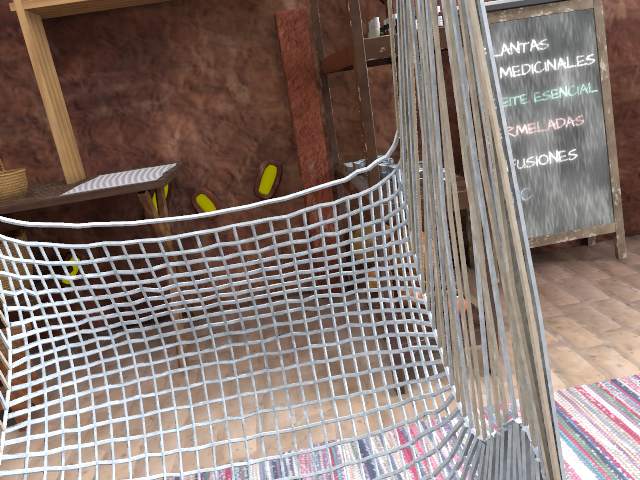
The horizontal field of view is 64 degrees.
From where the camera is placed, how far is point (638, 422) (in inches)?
57.44

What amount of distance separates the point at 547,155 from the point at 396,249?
3.096ft

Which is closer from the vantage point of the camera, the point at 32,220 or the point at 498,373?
the point at 498,373

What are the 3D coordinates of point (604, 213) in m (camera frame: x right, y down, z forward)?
(1.400, -0.130, 2.538)

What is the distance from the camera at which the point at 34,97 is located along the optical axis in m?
2.363

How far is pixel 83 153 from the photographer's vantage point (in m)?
2.456

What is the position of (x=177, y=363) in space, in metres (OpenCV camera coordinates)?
(-0.616, 0.534, 2.229)

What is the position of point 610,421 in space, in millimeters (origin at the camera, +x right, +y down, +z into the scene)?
(834, 521, 1482)

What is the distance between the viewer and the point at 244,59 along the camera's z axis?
2393mm

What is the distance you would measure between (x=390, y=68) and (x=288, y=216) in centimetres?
178.1

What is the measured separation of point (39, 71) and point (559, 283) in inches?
96.56

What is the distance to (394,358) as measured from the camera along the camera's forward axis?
172.1 cm

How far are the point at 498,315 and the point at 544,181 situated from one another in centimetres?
218.9

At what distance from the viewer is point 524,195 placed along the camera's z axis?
2.485 m

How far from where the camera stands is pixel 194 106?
2442 millimetres

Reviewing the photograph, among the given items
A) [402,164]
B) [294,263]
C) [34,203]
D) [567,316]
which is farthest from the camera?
[567,316]

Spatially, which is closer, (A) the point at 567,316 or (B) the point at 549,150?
(A) the point at 567,316

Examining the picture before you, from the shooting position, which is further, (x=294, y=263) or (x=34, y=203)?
(x=34, y=203)

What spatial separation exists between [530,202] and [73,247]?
2.163 m

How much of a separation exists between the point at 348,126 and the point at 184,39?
860 millimetres

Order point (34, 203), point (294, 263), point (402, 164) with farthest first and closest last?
point (34, 203)
point (294, 263)
point (402, 164)

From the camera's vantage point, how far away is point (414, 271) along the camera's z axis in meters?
2.164

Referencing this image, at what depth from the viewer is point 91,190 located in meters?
1.917
